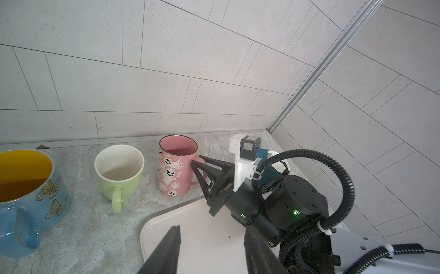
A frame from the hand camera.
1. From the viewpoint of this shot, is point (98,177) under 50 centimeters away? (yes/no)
Yes.
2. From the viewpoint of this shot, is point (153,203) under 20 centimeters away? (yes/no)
No.
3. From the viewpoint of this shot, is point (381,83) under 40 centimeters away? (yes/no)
No.
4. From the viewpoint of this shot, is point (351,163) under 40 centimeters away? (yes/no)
No.
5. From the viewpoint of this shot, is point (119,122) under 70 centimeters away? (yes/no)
Yes.
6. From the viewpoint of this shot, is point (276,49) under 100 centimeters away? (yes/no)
Yes.
